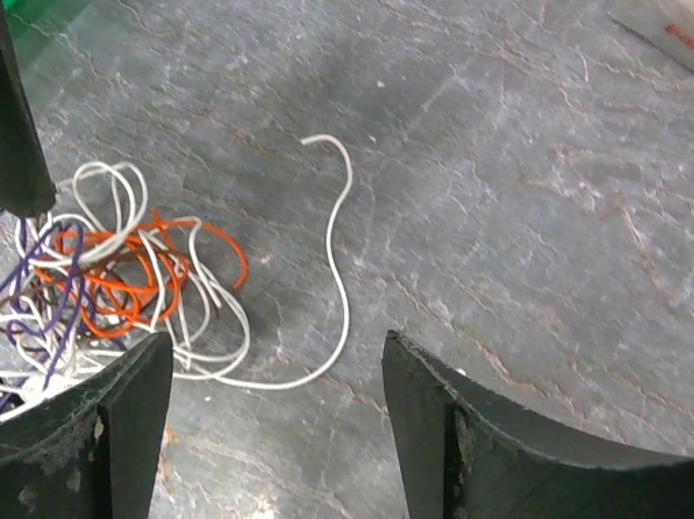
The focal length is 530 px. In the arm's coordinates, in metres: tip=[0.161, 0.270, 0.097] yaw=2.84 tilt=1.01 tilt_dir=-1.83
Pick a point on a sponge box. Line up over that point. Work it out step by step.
Sponge box: pixel (668, 2)
Going straight down, the gripper lands at: (288, 348)
Gap right in the picture ~ 0.157 m
Gap up in the picture ~ 0.138 m
Picture right, in the arm's axes = (cos(yaw), sin(yaw)) = (cos(2.84), sin(2.84)) = (-0.955, 0.297)
Picture up, in the arm's axes = (-sin(yaw), cos(yaw)) = (-0.297, -0.955)
Move = gap right * picture right + gap up * picture up = 0.157 * (-0.955, 0.297) + 0.138 * (-0.297, -0.955) = (-0.191, -0.085) m
Target = tip + move = (0.161, 0.270) + (-0.191, -0.085) = (-0.030, 0.185) m
Distance to move = sqrt((-0.191)**2 + (-0.085)**2) = 0.209 m
Lined up before moving (within 0.02 m)? 0.209 >= 0.02, so no
